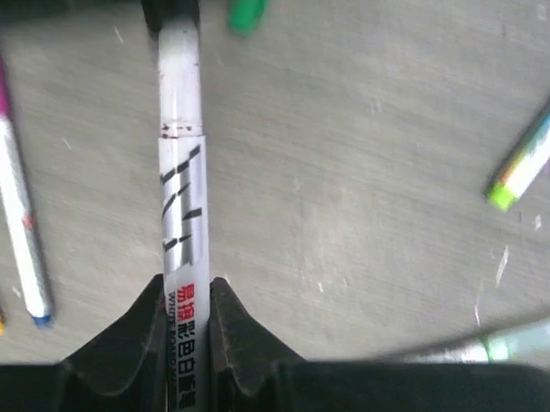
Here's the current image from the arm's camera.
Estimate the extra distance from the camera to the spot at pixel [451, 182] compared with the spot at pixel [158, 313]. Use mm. 128 mm
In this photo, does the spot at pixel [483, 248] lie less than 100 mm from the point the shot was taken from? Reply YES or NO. NO
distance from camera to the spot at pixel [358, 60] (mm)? 217 mm
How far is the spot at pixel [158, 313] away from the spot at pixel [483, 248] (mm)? 183 mm
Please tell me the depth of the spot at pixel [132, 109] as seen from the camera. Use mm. 208 mm
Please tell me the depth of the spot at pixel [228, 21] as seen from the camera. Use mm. 207 mm
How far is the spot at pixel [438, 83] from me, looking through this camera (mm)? 224 mm
